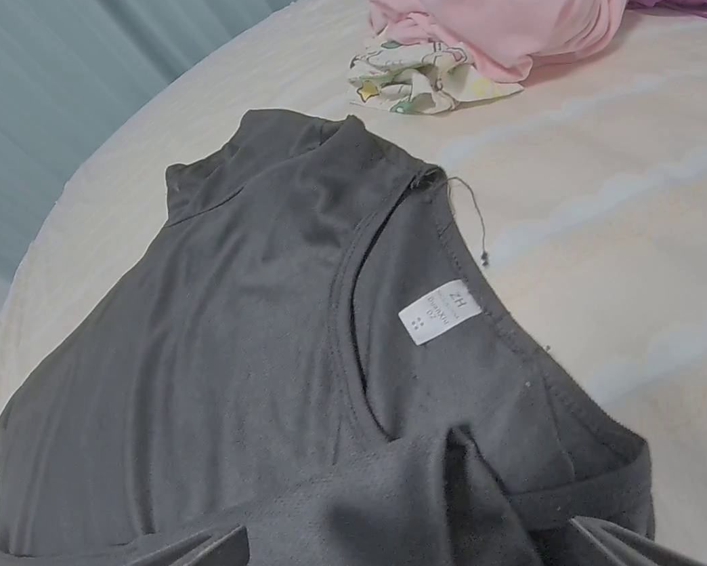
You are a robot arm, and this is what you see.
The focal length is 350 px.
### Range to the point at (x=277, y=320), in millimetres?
roughly 189 millimetres

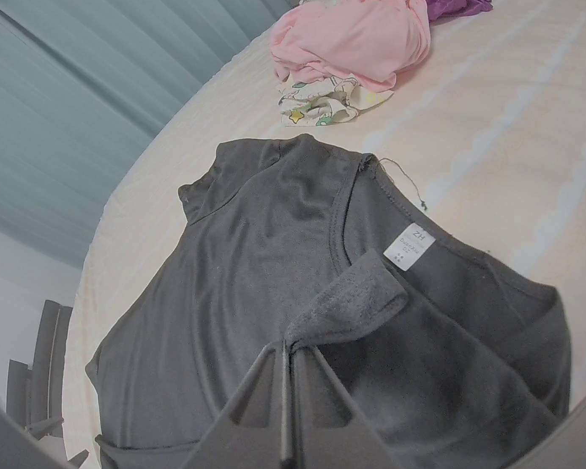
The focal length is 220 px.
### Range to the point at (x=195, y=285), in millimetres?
roughly 231 millimetres

